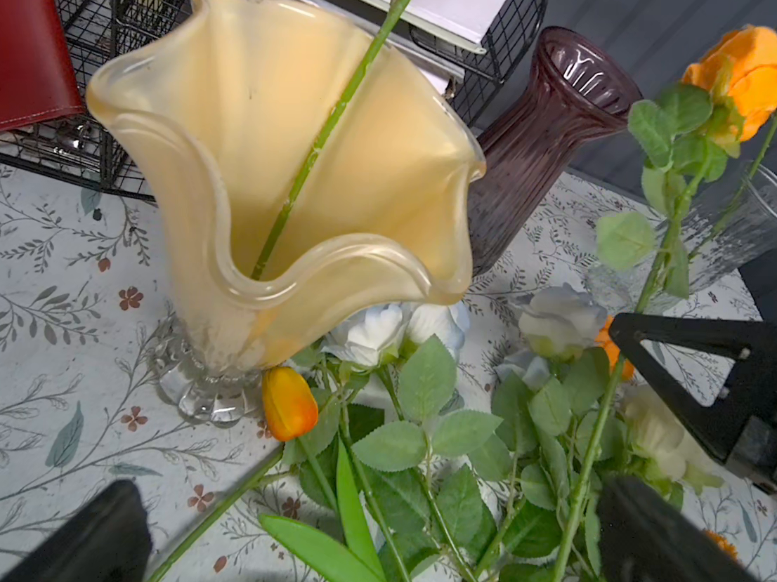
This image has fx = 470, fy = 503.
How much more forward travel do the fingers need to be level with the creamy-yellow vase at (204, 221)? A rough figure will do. The fingertips would come level with the creamy-yellow vase at (204, 221) after a forward move of 6 cm.
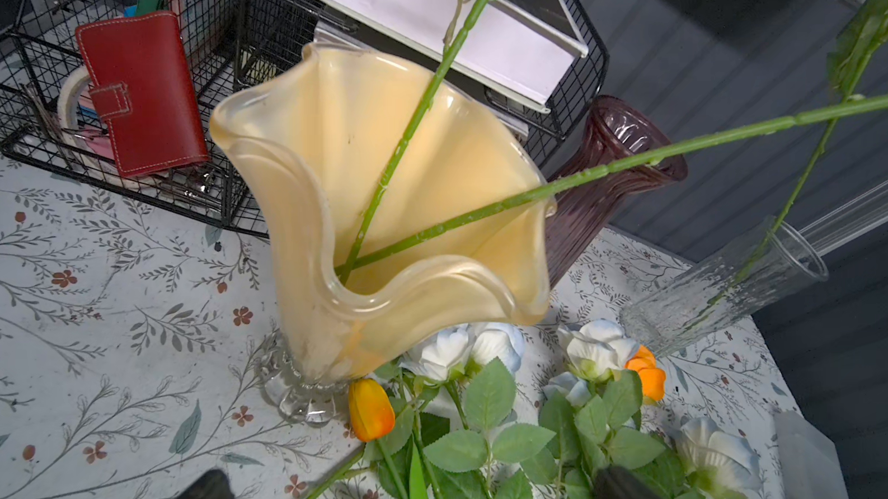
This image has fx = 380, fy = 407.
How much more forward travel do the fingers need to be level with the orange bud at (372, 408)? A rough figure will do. The fingertips would come level with the orange bud at (372, 408) after a forward move of 15 cm.
